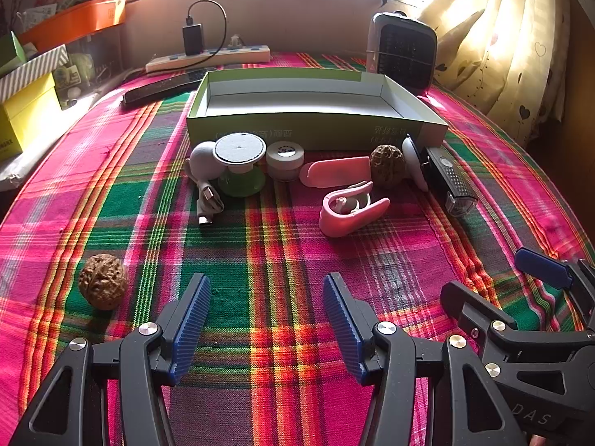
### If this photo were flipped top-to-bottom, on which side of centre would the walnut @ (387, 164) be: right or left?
right

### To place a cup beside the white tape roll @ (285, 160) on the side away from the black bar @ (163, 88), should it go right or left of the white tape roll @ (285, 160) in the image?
right

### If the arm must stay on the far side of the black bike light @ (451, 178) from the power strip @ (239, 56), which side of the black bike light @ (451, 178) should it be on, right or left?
right

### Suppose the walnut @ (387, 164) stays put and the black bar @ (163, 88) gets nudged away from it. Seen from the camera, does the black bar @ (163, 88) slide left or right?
left

